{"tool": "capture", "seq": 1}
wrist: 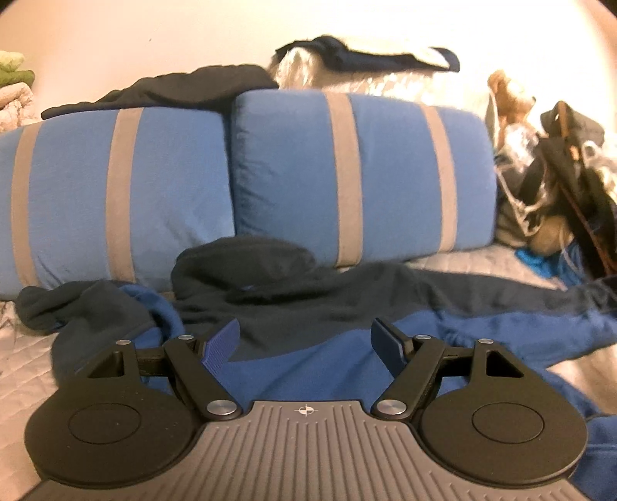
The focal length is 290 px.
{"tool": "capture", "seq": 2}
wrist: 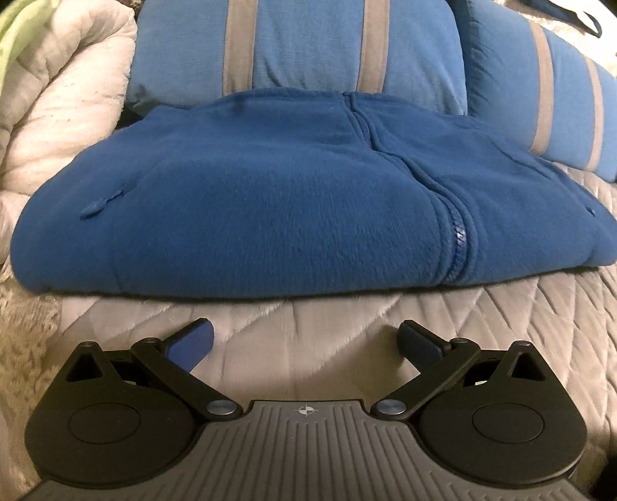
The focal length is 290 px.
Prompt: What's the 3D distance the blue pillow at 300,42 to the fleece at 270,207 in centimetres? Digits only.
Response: 35.9

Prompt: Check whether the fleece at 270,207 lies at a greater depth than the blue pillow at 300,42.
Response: no

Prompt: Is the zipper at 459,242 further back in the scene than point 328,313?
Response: no

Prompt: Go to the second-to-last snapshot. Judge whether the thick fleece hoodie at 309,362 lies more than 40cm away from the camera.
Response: no

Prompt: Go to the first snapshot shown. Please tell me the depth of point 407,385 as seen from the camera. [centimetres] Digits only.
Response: 6.9

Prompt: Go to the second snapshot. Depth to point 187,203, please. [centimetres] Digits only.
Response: 12.7

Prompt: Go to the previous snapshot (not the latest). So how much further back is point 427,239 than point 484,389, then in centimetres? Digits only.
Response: 47.8

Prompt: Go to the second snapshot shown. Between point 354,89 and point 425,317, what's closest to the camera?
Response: point 425,317

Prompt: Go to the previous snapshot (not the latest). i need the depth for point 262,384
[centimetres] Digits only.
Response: 25.7

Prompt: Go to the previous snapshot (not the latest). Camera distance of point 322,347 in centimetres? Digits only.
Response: 30.5

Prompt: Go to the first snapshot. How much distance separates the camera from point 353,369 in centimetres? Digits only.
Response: 27.9

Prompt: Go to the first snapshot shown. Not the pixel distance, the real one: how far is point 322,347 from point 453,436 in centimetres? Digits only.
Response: 26.5

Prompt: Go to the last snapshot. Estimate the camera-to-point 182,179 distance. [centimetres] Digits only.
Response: 13.1

